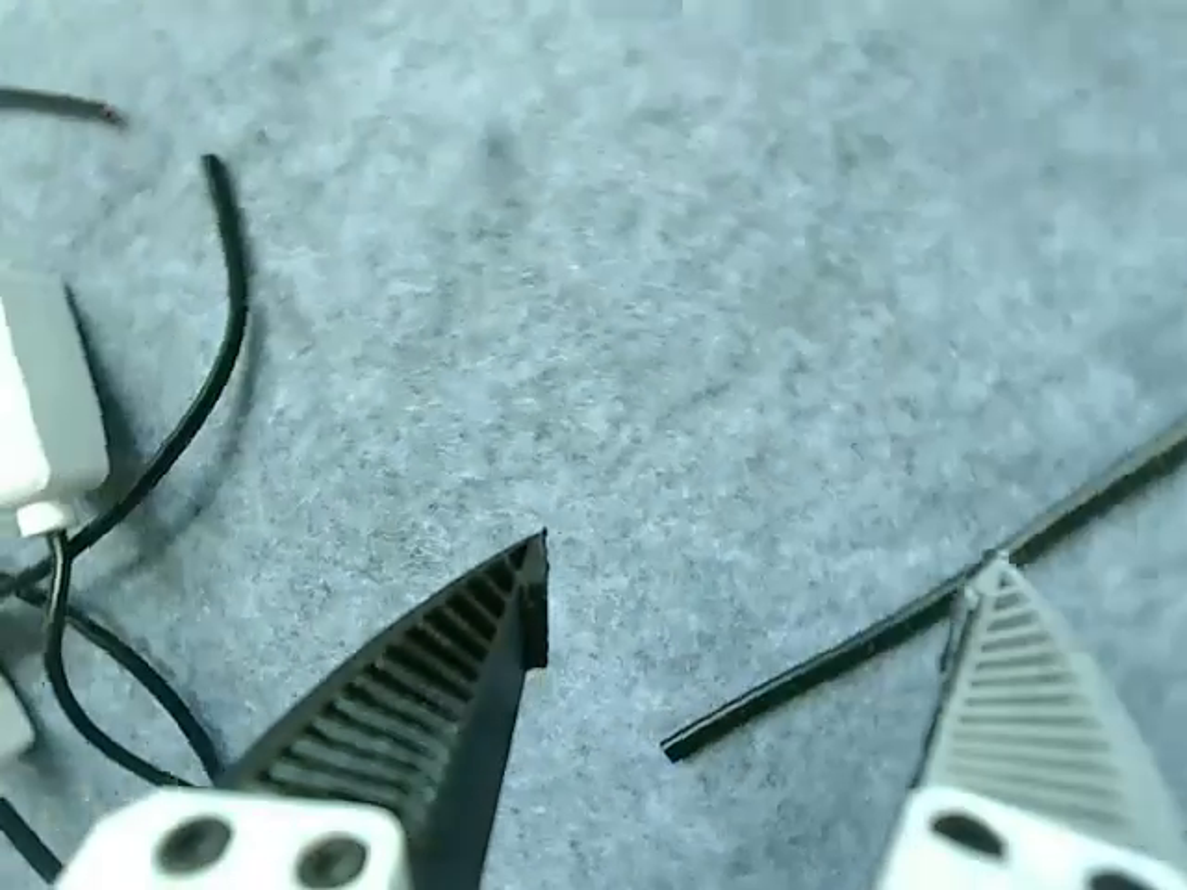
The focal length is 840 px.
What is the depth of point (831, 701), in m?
0.167
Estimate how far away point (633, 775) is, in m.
0.182
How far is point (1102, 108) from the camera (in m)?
0.129
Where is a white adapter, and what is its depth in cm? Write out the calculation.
Pixel: (51, 421)
Edges: (54, 280), (54, 529)
Size in the image = 529 − 280 = 249 px
Actual size ≈ 5.4 cm
Distance = focal length × actual size ÷ size in the image = 840 × 5.4 ÷ 249 = 18.2 cm
